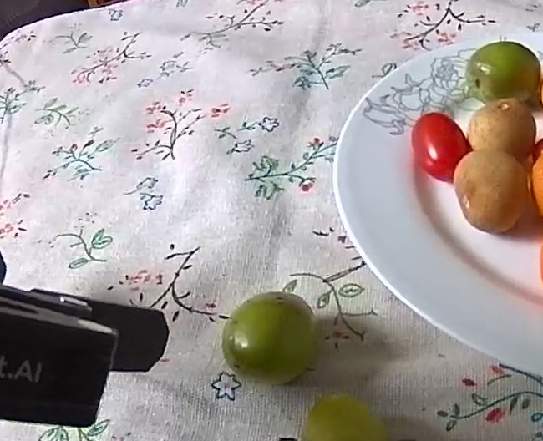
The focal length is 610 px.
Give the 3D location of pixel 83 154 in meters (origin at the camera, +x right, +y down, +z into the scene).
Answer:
(-0.097, -0.036, 0.312)

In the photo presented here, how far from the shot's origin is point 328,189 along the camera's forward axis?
253mm

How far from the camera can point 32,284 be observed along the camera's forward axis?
25.1cm

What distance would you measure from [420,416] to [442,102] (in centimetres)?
14.7

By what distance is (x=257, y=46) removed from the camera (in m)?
0.348

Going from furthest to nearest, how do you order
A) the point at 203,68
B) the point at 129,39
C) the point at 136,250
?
1. the point at 129,39
2. the point at 203,68
3. the point at 136,250

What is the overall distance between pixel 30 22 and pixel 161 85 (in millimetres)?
334

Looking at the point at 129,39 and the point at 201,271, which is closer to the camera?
the point at 201,271

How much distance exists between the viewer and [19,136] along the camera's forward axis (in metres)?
0.346

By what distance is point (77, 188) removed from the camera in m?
0.293

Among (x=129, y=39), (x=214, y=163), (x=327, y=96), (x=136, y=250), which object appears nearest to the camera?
(x=136, y=250)

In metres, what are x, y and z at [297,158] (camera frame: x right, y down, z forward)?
(0.011, -0.027, 0.272)

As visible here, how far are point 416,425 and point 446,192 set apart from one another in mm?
96

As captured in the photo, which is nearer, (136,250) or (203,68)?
(136,250)

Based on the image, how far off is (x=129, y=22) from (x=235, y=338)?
30.5cm

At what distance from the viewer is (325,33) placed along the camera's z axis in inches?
13.62

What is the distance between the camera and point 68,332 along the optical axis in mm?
114

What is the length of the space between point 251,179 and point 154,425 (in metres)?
0.114

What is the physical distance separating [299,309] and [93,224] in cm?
12.7

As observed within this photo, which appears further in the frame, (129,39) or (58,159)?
(129,39)

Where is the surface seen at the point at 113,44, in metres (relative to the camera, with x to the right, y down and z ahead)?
(-0.108, -0.121, 0.402)

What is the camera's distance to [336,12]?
1.159ft

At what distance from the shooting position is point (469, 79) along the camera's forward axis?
257 mm
